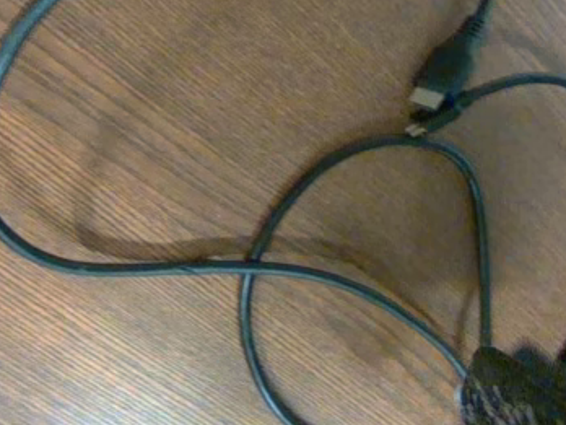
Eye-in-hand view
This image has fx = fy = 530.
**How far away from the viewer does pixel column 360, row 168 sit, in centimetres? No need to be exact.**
26

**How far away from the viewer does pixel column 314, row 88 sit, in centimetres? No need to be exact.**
25

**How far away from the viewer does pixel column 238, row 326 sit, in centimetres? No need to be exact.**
25

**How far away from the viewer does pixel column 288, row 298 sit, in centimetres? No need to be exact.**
25

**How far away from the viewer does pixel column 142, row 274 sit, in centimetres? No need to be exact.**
22

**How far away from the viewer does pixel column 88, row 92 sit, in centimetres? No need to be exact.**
21

